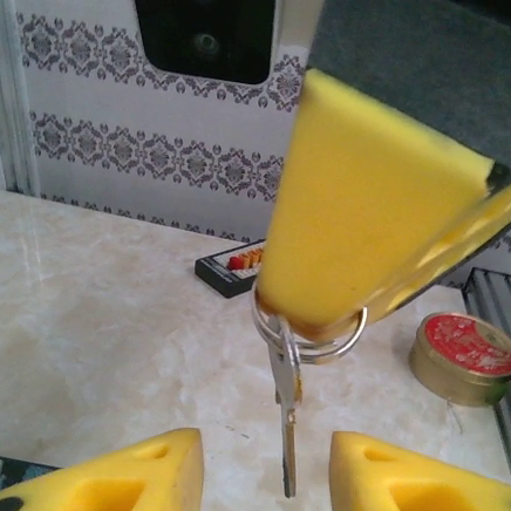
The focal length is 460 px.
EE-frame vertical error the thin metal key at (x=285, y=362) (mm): up by 23
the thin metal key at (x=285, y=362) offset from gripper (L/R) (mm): right by 3
